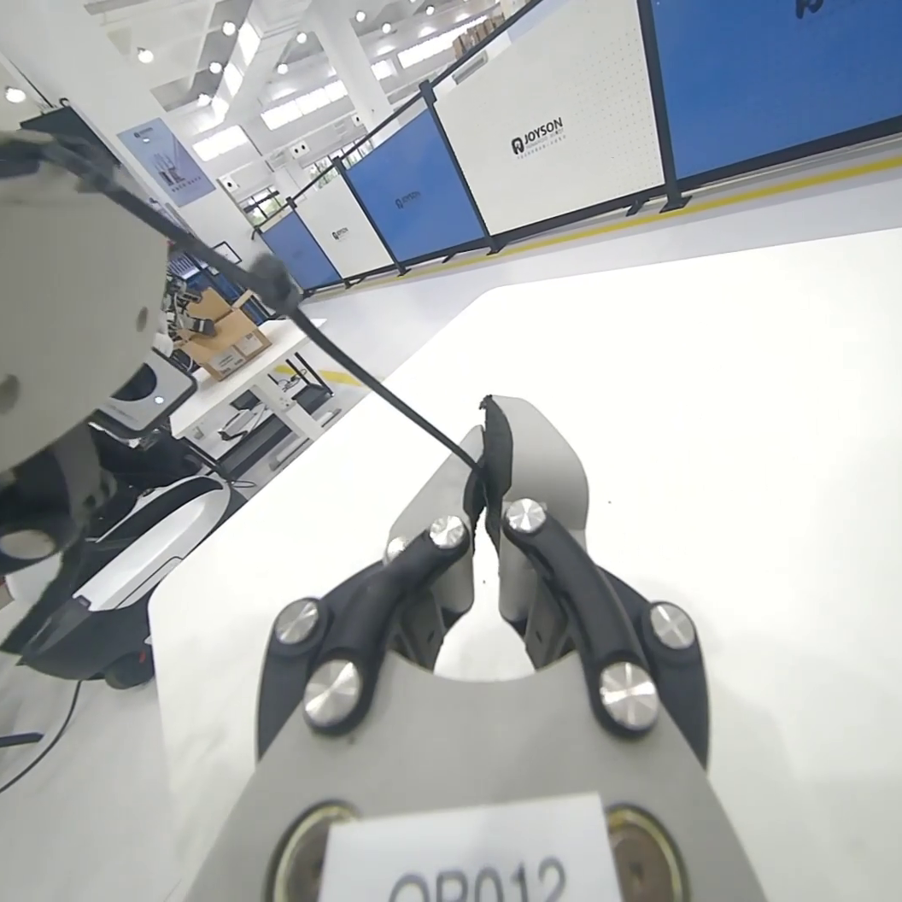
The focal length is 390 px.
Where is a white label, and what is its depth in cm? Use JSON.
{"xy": [546, 850], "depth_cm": 4.3}
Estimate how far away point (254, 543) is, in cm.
37.6
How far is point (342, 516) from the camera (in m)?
0.345
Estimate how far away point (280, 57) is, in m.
4.752
